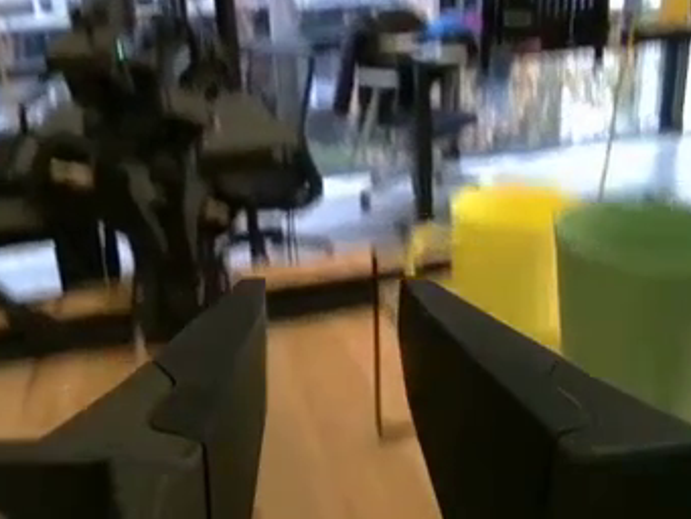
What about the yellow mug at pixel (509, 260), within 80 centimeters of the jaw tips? Yes.
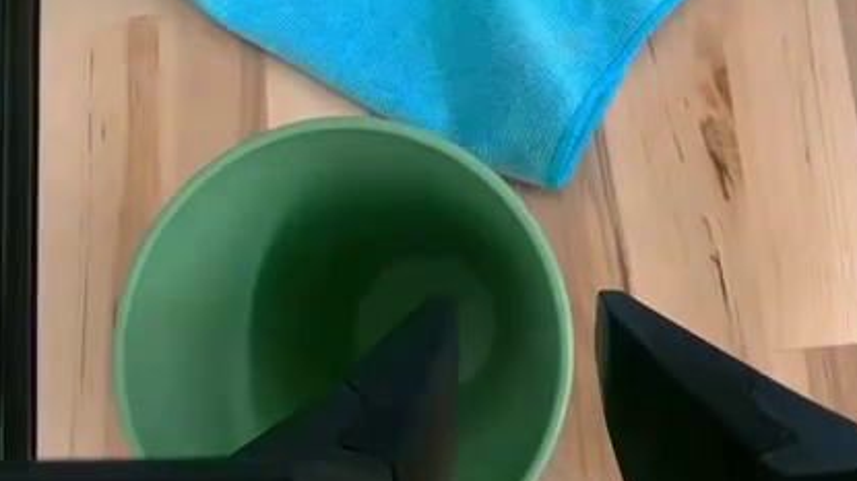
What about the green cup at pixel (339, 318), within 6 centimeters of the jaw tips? No.
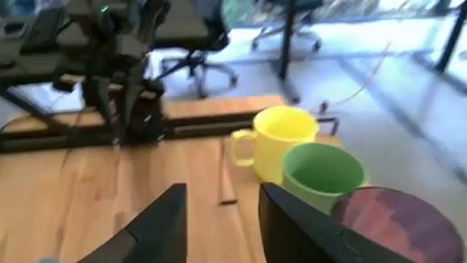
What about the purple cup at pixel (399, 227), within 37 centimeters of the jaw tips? Yes.
